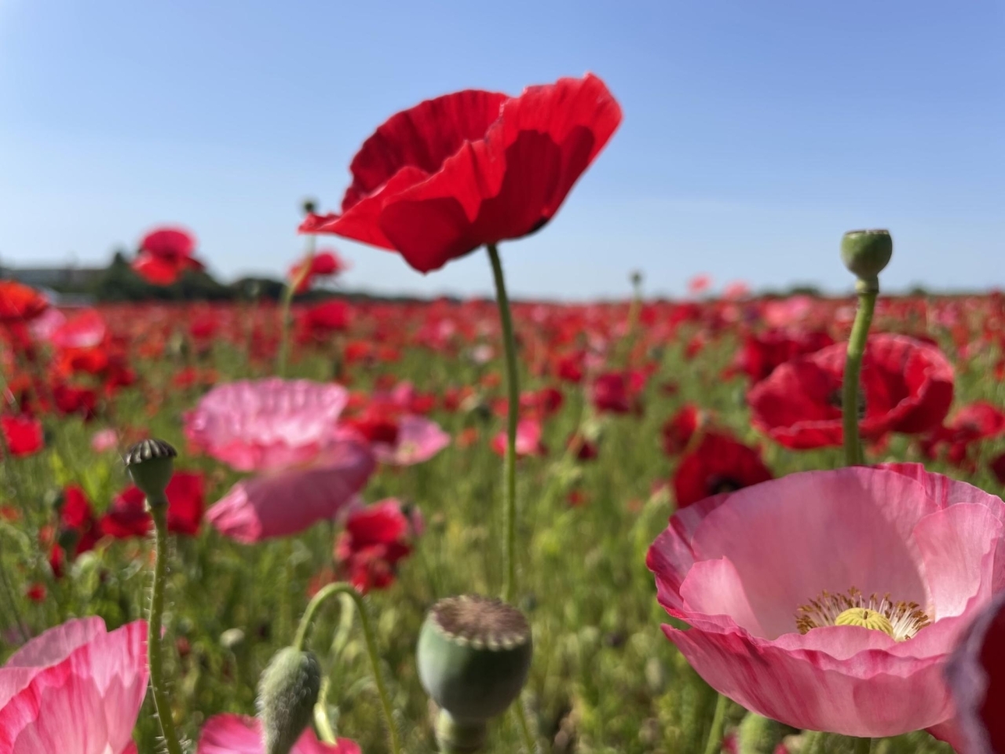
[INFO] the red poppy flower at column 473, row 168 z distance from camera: 23.5 cm
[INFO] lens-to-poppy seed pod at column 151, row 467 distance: 19.6 cm
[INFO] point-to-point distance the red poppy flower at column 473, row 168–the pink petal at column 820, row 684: 13.7 cm
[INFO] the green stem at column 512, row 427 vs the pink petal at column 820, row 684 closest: The pink petal
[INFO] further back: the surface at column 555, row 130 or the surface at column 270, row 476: The surface at column 270, row 476
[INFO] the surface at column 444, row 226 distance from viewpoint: 24.8 cm
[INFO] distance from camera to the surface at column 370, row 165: 26.5 cm
